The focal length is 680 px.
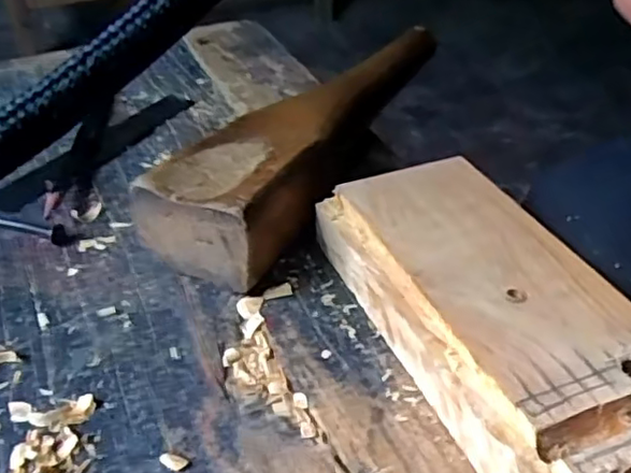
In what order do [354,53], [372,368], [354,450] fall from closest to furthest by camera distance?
[354,450] < [372,368] < [354,53]

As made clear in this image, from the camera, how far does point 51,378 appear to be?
276mm

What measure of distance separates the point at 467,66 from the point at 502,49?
0.15m

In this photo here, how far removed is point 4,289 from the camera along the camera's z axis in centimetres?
31.9

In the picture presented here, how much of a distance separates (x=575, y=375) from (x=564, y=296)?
0.135 feet

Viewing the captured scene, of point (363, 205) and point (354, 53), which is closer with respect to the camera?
point (363, 205)

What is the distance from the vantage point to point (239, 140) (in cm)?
33.7

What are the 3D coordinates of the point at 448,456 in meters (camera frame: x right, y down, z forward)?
(0.047, 0.078, 0.243)

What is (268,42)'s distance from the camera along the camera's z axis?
544 mm

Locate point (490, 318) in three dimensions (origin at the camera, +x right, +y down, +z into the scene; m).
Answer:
(0.065, 0.031, 0.255)

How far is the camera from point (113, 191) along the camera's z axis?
381 mm

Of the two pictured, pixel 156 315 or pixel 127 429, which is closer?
pixel 127 429

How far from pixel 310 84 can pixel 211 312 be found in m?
0.24

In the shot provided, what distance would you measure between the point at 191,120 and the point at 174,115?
0.01m

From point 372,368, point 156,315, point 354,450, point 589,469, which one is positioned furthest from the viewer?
point 156,315

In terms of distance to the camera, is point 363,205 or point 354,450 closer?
point 354,450

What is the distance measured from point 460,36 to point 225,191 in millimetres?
1663

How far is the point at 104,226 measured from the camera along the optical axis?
359 millimetres

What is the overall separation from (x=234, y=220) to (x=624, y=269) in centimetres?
15.9

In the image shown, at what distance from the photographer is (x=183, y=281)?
12.58 inches

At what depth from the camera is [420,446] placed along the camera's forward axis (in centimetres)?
24.6

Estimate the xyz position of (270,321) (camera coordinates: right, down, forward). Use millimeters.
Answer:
(-20, 37, 298)

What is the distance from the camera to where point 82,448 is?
248 mm
